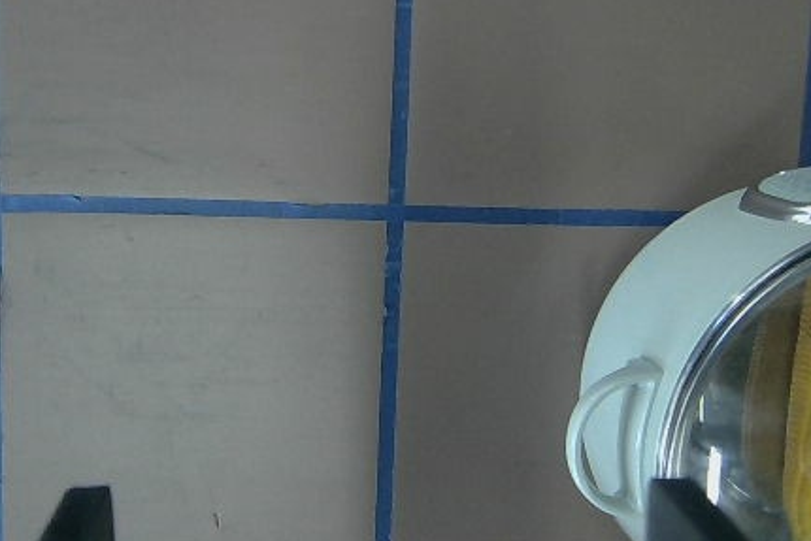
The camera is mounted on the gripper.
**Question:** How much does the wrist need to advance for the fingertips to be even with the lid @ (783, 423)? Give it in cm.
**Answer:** 30.3 cm

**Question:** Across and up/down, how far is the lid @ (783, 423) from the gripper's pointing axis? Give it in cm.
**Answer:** 24.7 cm to the right; 10.2 cm down

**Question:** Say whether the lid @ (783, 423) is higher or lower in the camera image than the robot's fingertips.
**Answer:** higher

